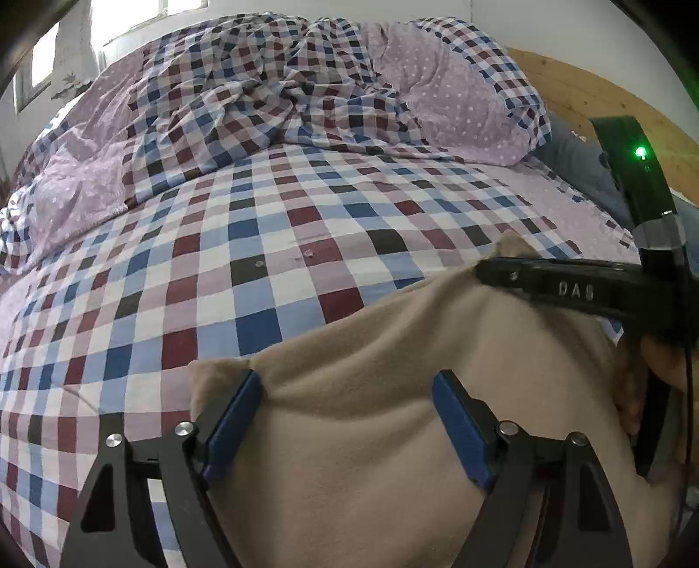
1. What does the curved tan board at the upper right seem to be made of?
It seems to be made of wood.
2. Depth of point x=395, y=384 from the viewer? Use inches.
4.5
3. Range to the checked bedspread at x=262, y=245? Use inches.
7.5
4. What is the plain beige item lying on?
A bed with bedding
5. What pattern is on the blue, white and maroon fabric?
Checks
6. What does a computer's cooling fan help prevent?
It helps prevent the computer's parts from overheating.
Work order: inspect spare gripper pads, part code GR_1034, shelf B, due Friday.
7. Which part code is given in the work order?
The part code is GR_1034.
